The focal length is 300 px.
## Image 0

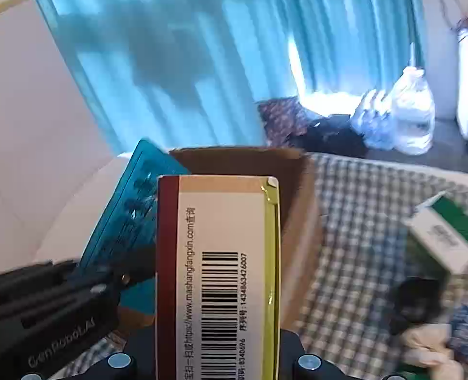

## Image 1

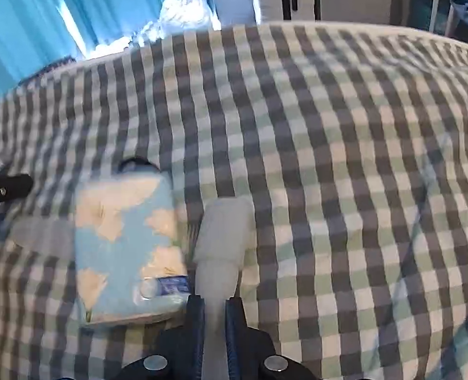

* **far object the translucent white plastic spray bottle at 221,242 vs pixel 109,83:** Pixel 109,83
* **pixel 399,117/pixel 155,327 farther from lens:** Pixel 399,117
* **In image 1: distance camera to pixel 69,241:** 6.9 inches
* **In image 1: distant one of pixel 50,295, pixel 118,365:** Pixel 50,295
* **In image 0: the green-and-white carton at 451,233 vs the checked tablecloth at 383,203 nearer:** The green-and-white carton
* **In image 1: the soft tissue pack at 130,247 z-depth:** 5.6 inches
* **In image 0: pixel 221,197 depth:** 3.1 inches
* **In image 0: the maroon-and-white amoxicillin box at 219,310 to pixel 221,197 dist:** 1.2 inches
